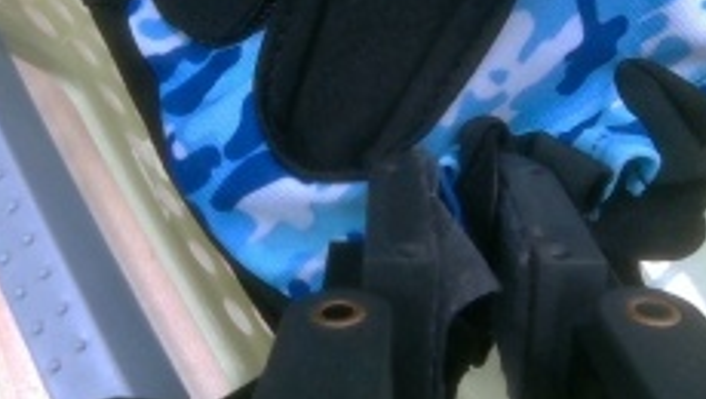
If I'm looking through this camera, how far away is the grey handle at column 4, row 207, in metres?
The camera is 0.098 m from the grey handle at column 4, row 207.
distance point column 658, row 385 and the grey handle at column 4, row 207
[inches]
Roughly 3.5 in in a straight line.
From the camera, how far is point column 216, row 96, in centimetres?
It's 10.9 cm away.
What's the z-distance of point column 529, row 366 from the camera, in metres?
Depth: 0.075 m.
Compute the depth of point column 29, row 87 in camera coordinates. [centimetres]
I'd estimate 11.9 cm.
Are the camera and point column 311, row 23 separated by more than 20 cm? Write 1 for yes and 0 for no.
0
